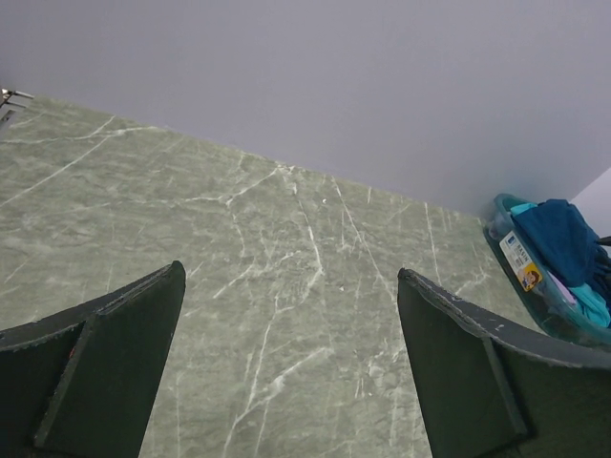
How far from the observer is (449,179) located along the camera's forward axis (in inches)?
32.47

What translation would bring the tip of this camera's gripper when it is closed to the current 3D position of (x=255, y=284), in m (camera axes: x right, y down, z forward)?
(-0.060, 0.055, 0.360)

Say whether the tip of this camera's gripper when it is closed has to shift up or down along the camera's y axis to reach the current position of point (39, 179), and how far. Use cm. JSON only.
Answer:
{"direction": "up", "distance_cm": 8.6}

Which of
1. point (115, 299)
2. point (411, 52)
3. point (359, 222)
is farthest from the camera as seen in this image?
point (359, 222)

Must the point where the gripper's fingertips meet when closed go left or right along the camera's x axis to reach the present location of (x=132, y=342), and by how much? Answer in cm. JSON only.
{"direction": "left", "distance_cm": 4.3}

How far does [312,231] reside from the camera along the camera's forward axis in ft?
2.08

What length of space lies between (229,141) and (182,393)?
46.4cm

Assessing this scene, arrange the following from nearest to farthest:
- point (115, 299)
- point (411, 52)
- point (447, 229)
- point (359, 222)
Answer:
point (115, 299)
point (411, 52)
point (359, 222)
point (447, 229)

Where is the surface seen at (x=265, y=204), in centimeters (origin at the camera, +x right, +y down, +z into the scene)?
(-6.5, -4.5, 63.3)

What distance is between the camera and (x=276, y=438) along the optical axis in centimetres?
38.5

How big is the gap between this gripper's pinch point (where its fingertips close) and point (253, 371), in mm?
315

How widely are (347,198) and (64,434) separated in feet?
2.25

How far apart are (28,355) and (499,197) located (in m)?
0.94

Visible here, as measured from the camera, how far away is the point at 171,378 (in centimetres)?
38.5

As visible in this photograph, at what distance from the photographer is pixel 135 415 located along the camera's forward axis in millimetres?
109

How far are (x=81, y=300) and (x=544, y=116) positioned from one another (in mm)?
844

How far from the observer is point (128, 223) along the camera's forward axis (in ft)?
1.63

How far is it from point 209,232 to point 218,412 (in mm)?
250

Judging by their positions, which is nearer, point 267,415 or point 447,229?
point 267,415

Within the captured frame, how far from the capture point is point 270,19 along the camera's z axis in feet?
1.83

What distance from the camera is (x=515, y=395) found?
0.218ft

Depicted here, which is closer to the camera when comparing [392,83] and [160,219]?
[160,219]

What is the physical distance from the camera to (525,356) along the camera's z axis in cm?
6.7

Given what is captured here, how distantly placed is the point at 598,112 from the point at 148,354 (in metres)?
0.93

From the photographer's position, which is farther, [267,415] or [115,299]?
[267,415]

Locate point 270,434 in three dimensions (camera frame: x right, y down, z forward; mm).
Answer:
(-35, 211, 386)

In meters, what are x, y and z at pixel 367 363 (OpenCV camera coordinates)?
(0.083, 0.174, 0.493)
